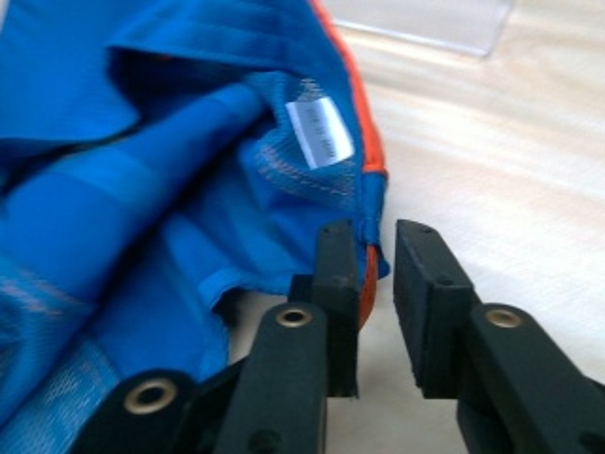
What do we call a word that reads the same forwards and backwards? It is called a palindrome.
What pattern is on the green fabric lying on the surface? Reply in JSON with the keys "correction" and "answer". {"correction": "The fabric is blue, not green.", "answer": "It is mostly plain, with orange trim along an edge."}
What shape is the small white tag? Roughly rectangular
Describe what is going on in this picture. A dark two-fingered gripper reaches in from the bottom, with its fingers at the edge of a crumpled piece of cloth. The cloth lies on a pale surface with a light wood-like look. Part of a clear, flat item shows at the top.
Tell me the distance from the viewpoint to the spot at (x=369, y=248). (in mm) Depth: 107 mm.
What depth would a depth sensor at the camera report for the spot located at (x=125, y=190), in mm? About 123 mm.
